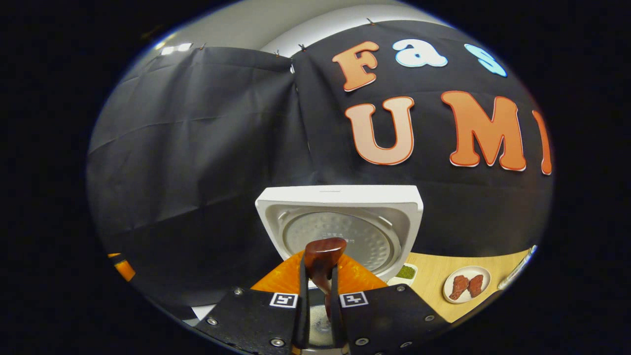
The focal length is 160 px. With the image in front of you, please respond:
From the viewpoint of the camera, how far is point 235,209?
0.582 m

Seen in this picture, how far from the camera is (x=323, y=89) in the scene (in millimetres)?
790

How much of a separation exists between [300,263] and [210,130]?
660 millimetres

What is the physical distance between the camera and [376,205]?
0.544 ft

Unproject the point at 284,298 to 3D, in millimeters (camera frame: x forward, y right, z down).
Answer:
(60, -17, 71)

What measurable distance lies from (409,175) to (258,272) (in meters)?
0.876

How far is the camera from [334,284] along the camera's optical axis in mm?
79

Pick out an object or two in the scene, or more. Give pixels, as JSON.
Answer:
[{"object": "small plate", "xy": [466, 284]}]

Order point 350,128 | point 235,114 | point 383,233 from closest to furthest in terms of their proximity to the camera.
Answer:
1. point 383,233
2. point 235,114
3. point 350,128

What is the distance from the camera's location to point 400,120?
0.546 meters

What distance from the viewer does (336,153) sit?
2.841ft

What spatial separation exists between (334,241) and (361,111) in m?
0.729

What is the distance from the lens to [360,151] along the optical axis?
74.5 centimetres

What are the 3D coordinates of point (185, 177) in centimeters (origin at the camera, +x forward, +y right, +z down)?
(41.7, -46.8, -1.4)

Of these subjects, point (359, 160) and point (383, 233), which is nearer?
point (383, 233)

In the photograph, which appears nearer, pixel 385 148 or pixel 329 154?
pixel 385 148

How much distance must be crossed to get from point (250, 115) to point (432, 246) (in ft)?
3.765

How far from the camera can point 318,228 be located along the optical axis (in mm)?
228
